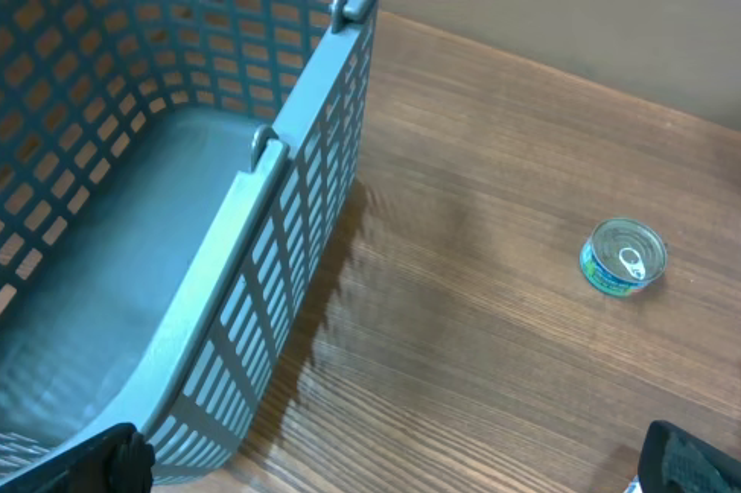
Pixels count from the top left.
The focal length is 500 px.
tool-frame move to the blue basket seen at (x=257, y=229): 51 mm to the left, 6 mm up and 104 mm forward
